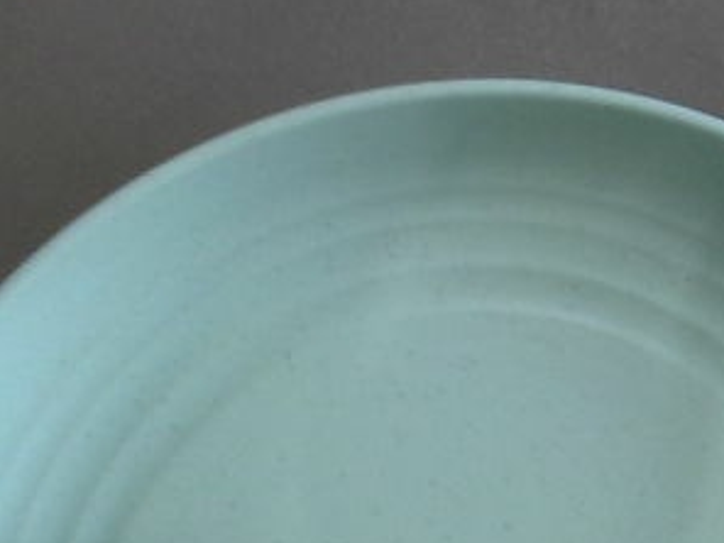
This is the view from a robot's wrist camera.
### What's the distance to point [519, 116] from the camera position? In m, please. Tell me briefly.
Depth: 0.196 metres.

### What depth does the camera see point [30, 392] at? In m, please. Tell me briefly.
Approximately 0.202 metres.

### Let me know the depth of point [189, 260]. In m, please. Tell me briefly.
It's about 0.204 metres away.

